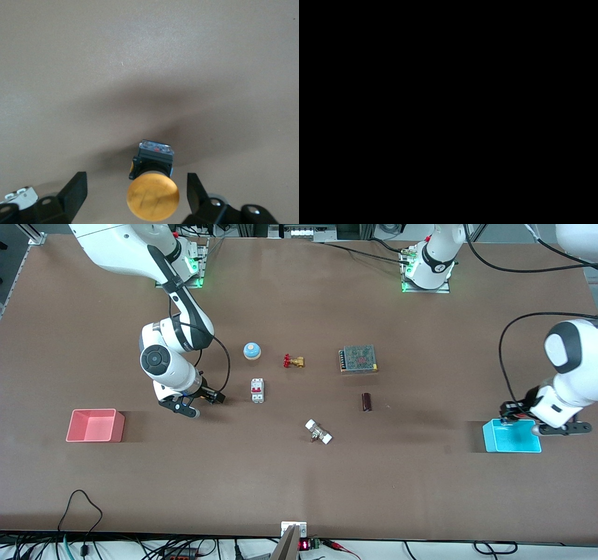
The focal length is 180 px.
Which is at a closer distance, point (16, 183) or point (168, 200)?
point (168, 200)

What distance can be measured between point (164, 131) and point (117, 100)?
0.061 m

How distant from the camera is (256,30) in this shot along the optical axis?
0.175m

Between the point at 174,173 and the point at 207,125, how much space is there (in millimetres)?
67

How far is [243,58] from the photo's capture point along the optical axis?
0.181 metres

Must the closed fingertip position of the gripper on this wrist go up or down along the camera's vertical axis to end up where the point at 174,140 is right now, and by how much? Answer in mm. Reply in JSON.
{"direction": "up", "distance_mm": 29}

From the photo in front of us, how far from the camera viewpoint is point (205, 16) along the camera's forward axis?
6.85 inches

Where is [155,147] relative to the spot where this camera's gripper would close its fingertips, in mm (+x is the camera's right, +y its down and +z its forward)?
(16, -24, 24)

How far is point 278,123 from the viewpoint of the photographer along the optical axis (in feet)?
0.635

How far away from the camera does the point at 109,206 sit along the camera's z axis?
0.220 meters

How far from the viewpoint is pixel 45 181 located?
215mm

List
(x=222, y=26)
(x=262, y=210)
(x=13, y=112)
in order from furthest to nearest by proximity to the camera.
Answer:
(x=13, y=112)
(x=222, y=26)
(x=262, y=210)

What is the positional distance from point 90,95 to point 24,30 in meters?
0.091

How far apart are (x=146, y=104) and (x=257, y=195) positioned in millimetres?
170

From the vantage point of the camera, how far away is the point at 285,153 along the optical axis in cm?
20.1

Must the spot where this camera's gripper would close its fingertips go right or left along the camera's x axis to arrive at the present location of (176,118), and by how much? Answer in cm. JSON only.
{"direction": "right", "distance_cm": 3.9}

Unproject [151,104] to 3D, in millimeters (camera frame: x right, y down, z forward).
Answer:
(1, -9, 193)

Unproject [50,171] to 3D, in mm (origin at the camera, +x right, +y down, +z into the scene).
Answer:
(-118, 70, 212)

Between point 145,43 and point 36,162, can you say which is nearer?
point 145,43

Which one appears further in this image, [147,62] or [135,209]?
[147,62]

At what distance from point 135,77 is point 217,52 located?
0.086m

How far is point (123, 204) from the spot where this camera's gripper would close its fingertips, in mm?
79

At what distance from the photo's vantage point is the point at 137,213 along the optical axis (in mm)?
130

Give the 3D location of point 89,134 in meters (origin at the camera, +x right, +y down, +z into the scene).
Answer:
(-0.069, 0.024, 0.202)

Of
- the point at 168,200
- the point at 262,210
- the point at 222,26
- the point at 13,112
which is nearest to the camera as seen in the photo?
the point at 262,210

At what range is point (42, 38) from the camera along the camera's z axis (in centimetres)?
18.2

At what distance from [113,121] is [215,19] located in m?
0.146
